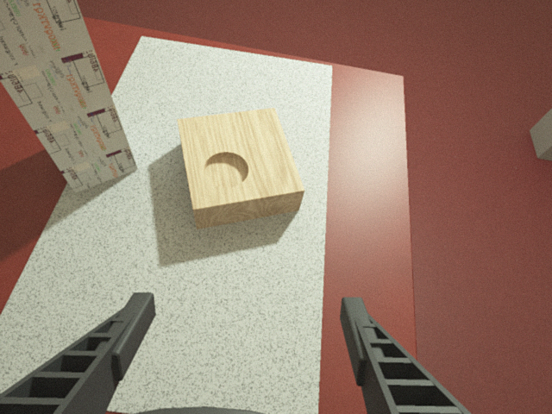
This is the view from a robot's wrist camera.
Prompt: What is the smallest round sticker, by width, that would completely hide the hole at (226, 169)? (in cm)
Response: Approximately 5.1 centimeters.

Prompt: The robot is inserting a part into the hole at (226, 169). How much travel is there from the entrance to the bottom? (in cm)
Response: Approximately 1.0 centimeters.

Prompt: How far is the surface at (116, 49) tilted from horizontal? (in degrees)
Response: Approximately 0°.

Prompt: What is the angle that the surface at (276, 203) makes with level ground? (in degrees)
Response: Approximately 90°.

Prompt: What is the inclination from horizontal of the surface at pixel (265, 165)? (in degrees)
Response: Approximately 0°.

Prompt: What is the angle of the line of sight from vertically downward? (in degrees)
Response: Approximately 32°.

